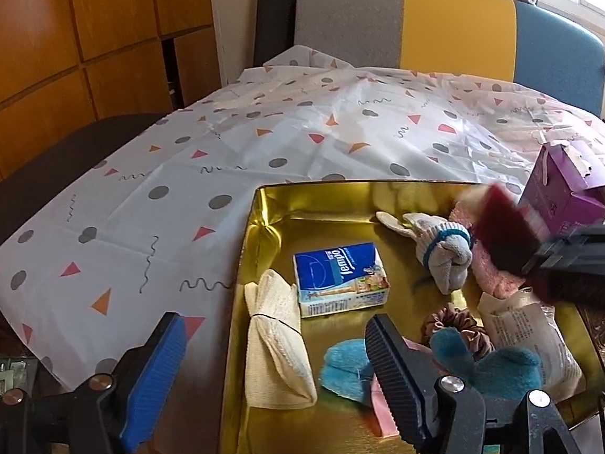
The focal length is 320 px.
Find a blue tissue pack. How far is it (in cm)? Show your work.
Position in the image: (341, 279)
Endpoints: (296, 286), (385, 272)
Apparent span = √((385 − 296)² + (286 − 272)²) = 90 px
True span ≈ 7.4 cm
Distance = focal length × true span ÷ apparent span = 320 × 7.4 ÷ 90 = 26.3 cm
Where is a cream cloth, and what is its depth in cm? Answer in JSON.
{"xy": [277, 353], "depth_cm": 19.7}
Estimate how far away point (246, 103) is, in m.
0.731
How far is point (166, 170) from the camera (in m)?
0.488
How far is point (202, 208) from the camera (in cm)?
39.9
